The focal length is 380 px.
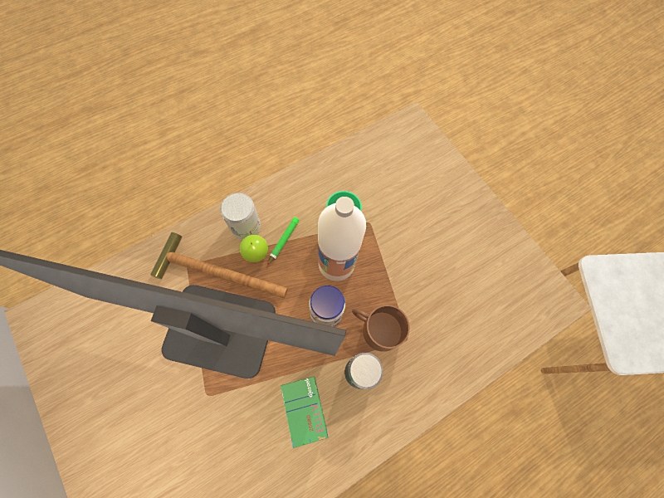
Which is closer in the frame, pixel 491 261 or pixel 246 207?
pixel 246 207

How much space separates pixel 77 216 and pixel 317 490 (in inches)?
73.31

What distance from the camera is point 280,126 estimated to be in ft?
7.079

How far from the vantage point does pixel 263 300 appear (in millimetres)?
856

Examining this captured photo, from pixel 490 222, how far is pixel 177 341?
799 millimetres

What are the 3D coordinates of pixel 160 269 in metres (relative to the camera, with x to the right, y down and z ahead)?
(-0.391, 0.046, 0.858)

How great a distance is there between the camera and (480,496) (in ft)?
5.128

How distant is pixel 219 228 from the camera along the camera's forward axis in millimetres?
923

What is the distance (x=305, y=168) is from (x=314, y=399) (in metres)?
0.583

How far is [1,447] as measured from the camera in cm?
64.8

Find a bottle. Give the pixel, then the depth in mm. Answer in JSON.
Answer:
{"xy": [339, 238], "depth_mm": 655}

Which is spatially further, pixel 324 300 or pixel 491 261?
pixel 491 261

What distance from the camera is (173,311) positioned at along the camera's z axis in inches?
22.55

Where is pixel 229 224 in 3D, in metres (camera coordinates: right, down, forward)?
(-0.227, -0.054, 0.832)

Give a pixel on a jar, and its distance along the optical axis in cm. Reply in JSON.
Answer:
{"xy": [327, 305], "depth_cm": 74.2}

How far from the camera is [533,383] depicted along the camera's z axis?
5.652ft

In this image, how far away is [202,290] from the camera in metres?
0.858

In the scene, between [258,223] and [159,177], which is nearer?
[258,223]

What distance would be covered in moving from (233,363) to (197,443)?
0.167m

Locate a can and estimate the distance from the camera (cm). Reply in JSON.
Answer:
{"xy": [240, 215], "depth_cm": 81.7}

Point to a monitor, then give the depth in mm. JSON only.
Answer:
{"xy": [183, 347], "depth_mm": 815}
